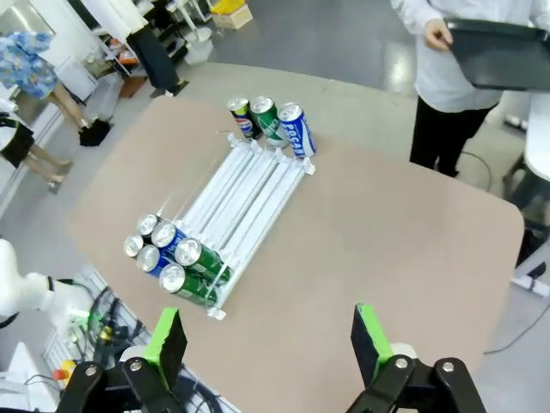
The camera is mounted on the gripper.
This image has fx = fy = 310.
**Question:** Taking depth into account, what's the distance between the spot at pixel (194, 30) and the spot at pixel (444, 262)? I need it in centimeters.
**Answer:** 311.3

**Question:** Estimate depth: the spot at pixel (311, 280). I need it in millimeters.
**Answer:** 575

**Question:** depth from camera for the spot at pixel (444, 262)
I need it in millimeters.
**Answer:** 506

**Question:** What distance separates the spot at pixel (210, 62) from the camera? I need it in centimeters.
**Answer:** 263.3

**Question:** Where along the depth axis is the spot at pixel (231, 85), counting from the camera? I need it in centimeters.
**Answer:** 234.9

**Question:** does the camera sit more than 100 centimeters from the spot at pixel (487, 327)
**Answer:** No.

